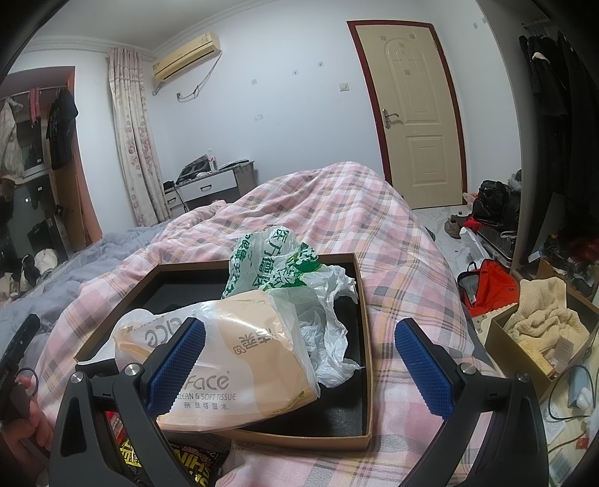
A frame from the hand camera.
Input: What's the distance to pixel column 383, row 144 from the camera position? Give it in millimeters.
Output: 1889 mm
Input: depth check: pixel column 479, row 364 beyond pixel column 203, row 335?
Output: yep
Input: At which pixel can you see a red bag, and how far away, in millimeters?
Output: column 490, row 284, 790 mm
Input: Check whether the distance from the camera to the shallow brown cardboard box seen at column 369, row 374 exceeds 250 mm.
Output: nope
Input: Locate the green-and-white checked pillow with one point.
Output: green-and-white checked pillow not visible
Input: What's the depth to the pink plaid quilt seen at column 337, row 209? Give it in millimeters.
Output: 527 mm
